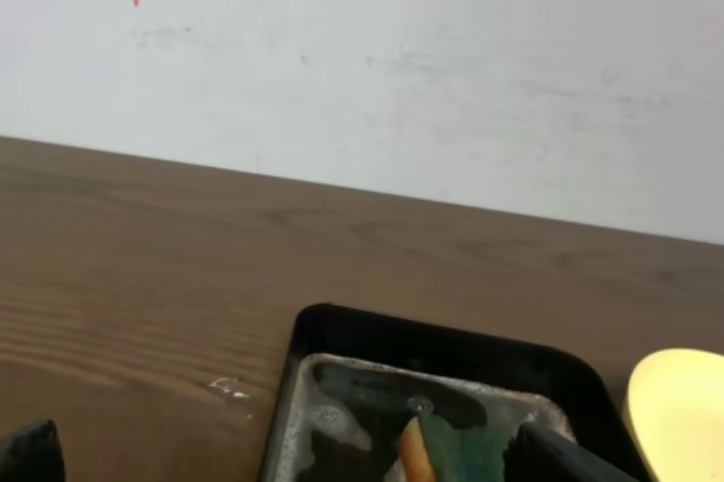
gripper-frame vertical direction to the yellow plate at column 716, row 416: Down
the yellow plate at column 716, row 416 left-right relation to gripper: Right
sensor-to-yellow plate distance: 31.9 cm
